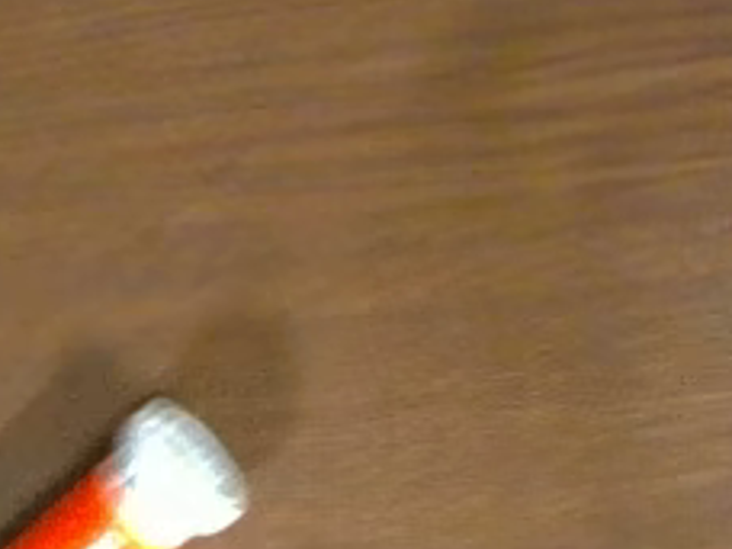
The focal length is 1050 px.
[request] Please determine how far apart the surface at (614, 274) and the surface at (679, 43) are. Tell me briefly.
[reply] Just about 5.3 cm.
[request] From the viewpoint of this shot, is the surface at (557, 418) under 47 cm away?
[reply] yes
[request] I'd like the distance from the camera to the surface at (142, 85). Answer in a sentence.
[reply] That's 26.1 cm.
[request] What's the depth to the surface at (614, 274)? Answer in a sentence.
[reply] That's 25.1 cm.
